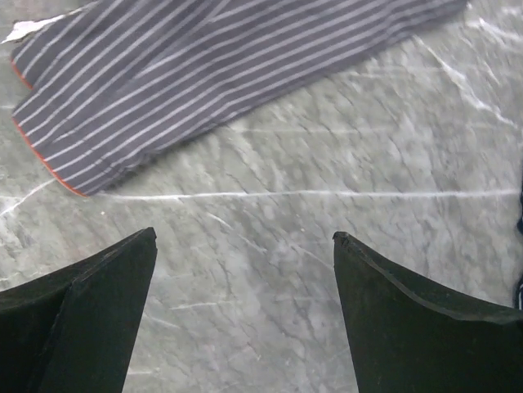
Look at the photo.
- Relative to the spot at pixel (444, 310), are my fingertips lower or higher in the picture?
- higher
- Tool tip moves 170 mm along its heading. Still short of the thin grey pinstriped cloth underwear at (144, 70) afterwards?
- no
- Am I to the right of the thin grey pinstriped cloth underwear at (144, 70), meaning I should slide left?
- yes
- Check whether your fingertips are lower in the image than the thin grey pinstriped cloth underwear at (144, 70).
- yes
